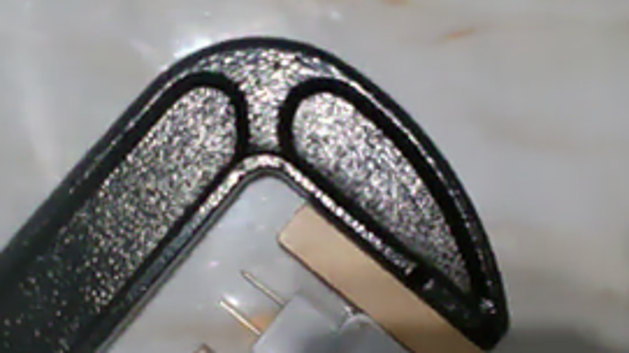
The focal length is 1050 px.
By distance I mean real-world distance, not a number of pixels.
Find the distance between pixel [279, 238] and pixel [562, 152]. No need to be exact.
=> 4 inches
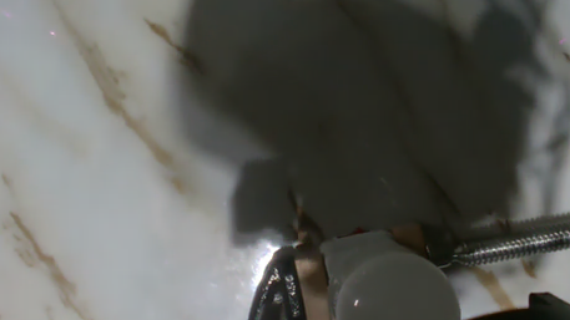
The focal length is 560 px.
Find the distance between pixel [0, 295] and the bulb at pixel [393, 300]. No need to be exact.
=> 9 inches
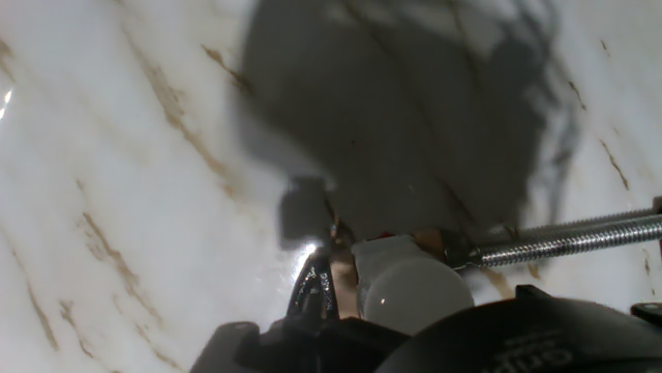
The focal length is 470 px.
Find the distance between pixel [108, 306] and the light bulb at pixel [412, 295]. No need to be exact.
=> 8 inches
